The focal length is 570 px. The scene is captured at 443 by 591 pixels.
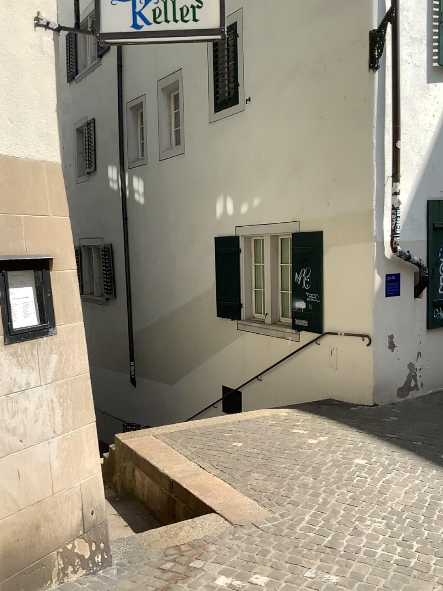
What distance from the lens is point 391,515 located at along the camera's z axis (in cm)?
390

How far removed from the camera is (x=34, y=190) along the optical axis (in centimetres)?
305

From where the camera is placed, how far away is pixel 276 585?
3.08 metres

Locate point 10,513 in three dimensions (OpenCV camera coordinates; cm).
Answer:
(-106, 110, 284)

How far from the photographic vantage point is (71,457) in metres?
3.19

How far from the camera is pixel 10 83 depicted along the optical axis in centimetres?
291

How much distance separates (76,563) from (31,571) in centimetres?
28

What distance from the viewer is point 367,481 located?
4508 mm

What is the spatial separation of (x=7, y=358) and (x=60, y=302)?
466 mm

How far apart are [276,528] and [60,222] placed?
2.44 metres

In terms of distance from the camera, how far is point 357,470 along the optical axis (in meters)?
4.75

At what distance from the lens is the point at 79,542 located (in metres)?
3.20

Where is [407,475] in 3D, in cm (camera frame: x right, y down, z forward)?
(150, 145, 458)

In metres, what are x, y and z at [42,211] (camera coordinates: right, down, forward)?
(-0.97, -0.46, 3.09)

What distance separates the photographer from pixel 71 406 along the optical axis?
10.5ft
